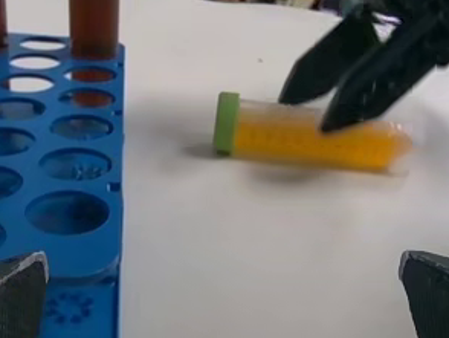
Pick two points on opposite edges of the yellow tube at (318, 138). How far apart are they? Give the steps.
Real span ~ 10.9 cm
Endpoints: (215, 122), (405, 152)
Span in the image = sqrt((405 - 215)**2 + (152 - 122)**2) = 192 px
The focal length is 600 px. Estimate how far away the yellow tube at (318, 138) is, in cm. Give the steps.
Depth = focal length * real span / span in the image = 600 * 10.9 / 192 = 34.1 cm
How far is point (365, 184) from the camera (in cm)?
32.8
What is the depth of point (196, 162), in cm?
33.7
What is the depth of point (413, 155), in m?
0.37
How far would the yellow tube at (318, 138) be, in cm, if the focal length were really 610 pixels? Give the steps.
Depth = focal length * real span / span in the image = 610 * 10.9 / 192 = 34.6 cm
